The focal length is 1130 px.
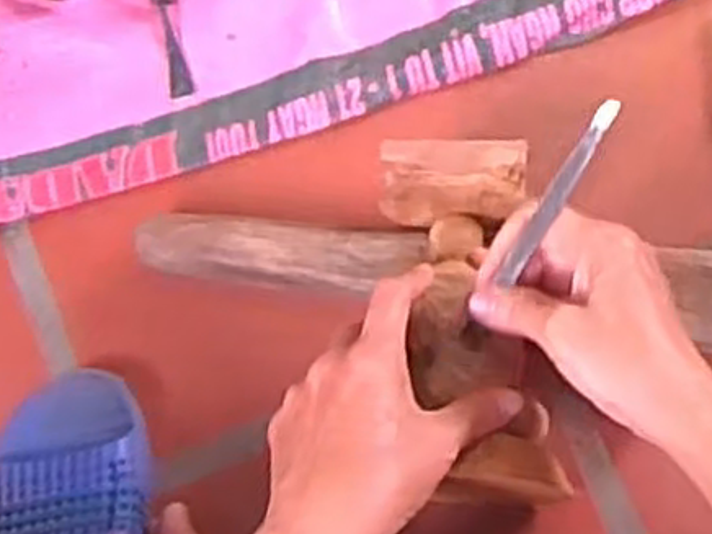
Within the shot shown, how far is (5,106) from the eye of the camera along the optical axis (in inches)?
26.84

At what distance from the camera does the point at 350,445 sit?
46.6 centimetres

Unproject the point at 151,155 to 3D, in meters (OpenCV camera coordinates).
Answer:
(-0.116, -0.063, 0.669)

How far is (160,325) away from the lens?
2.197ft

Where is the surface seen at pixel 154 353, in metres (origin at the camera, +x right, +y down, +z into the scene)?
(-0.117, 0.051, 0.672)

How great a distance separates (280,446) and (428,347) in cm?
9.4

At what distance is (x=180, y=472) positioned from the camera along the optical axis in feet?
2.072

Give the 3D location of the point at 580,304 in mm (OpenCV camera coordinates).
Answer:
(98, 16, 485)

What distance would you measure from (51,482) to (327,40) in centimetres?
29.1

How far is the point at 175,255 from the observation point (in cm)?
62.2

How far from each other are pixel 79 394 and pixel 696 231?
0.351 metres

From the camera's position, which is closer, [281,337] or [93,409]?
[93,409]

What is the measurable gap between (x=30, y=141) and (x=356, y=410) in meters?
0.299

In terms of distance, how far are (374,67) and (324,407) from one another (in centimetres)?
24.2

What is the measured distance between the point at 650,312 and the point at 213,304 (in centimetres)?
28.9

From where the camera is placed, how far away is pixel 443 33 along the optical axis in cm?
64.3

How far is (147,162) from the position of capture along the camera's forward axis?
0.667 metres

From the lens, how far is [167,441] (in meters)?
0.684

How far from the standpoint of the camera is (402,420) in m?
0.483
